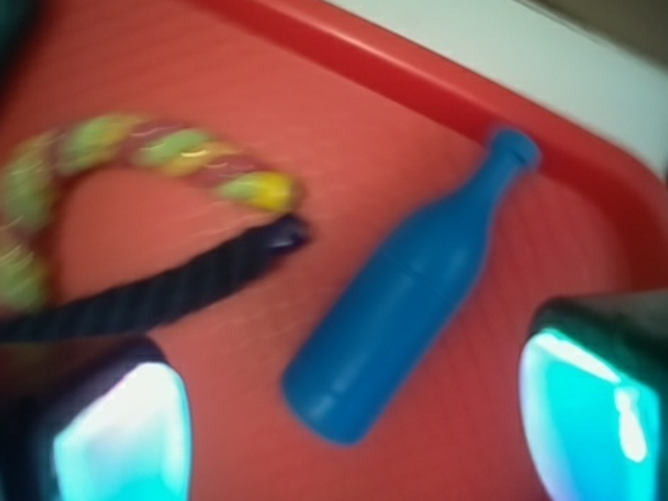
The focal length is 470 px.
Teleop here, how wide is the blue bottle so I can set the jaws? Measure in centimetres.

Looks like 3.0 cm.

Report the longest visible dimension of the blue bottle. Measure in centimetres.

11.0 cm.

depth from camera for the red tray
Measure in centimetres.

Looks like 16.0 cm.

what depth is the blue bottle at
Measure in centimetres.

The camera is 13.4 cm from the blue bottle.

